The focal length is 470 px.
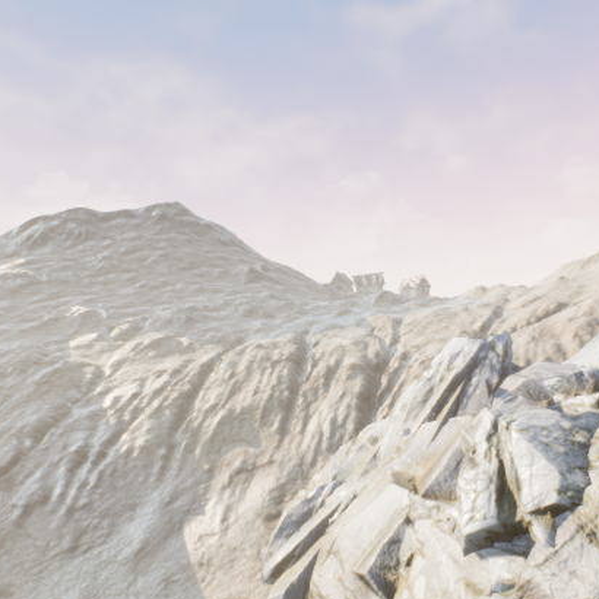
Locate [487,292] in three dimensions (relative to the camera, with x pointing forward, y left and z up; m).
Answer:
(63.29, -25.72, 0.68)

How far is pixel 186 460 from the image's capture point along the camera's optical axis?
33.4 m

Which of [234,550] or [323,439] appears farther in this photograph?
[323,439]

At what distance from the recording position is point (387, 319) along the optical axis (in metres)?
54.8

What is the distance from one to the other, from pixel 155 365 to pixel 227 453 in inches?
763

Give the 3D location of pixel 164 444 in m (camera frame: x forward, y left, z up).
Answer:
(35.41, 10.23, -11.16)

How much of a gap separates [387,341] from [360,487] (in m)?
24.1

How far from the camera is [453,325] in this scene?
1812 inches

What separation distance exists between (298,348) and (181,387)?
12.1m

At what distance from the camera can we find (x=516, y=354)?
33.1m

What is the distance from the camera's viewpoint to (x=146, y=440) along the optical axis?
35468 mm

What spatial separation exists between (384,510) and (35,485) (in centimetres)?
2395

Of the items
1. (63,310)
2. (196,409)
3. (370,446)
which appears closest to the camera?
(370,446)

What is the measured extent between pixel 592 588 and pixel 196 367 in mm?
39607

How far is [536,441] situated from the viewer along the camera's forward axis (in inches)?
630

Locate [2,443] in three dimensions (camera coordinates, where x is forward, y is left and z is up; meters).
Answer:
(36.00, 22.65, -11.11)

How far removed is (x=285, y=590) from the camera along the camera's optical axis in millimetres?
21294

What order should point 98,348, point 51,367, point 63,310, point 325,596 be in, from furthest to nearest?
1. point 63,310
2. point 98,348
3. point 51,367
4. point 325,596

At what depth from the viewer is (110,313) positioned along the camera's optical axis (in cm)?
6786

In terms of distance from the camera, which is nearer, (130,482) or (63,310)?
(130,482)

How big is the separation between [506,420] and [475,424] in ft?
7.58

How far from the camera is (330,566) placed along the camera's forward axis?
20.8m
